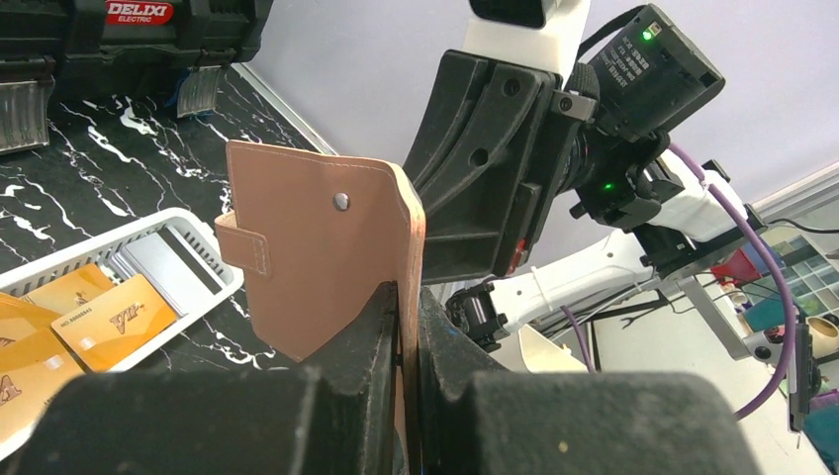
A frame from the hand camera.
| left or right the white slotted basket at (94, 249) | left |
